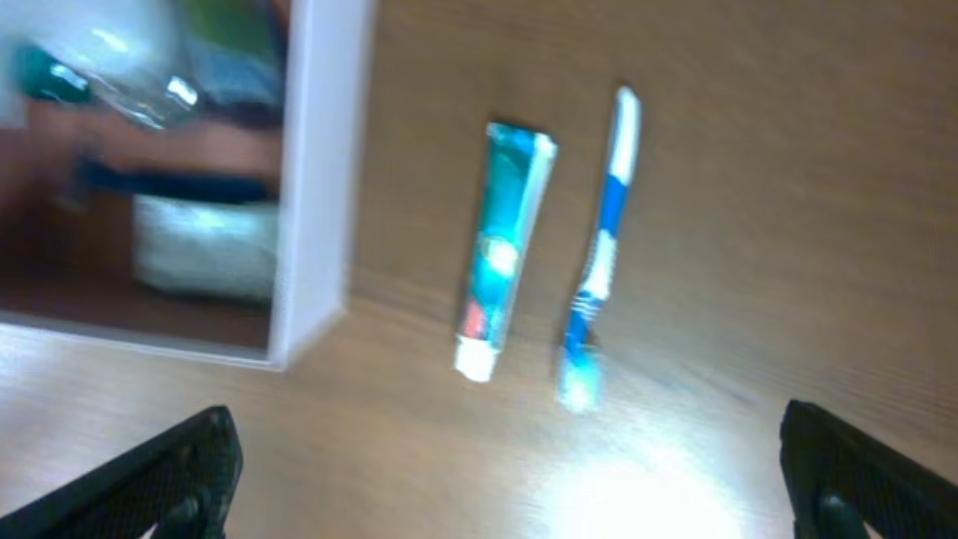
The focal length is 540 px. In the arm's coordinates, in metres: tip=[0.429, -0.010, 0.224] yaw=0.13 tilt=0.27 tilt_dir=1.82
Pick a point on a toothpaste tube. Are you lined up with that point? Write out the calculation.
Toothpaste tube: pixel (522, 152)
Spot straight below the gripper: (511, 240)
Offset right in the picture ≈ 0.005 m
Offset up in the picture ≈ 0.050 m
Picture right, in the arm's axes = (cos(yaw), sin(yaw)) = (cos(0.13), sin(0.13)) = (0.992, 0.130)
Picture up, in the arm's axes = (-sin(yaw), cos(yaw)) = (-0.130, 0.992)
Move = offset right · picture right + offset up · picture up = 0.005 · (0.992, 0.130) + 0.050 · (-0.130, 0.992) = (-0.002, 0.050) m
New position = tip + move = (0.429, -0.010) + (-0.002, 0.050) = (0.427, 0.040) m
Length of the move = √((-0.002)² + 0.050²) = 0.050 m
Lined up (within 0.02 m)? 0.050 ≥ 0.02, so no
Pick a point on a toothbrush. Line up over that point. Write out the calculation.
Toothbrush: pixel (579, 356)
Spot straight below the gripper: (511, 240)
Offset right in the picture ≈ 0.043 m
Offset up in the picture ≈ -0.073 m
Picture right, in the arm's axes = (cos(yaw), sin(yaw)) = (cos(0.13), sin(0.13)) = (0.992, 0.130)
Picture up, in the arm's axes = (-sin(yaw), cos(yaw)) = (-0.130, 0.992)
Move = offset right · picture right + offset up · picture up = 0.043 · (0.992, 0.130) + (-0.073) · (-0.130, 0.992) = (0.052, -0.067) m
New position = tip + move = (0.429, -0.010) + (0.052, -0.067) = (0.481, -0.077) m
Length of the move = √(0.052² + (-0.067)²) = 0.085 m
Lined up already (within 0.02 m)? 0.085 ≥ 0.02, so no
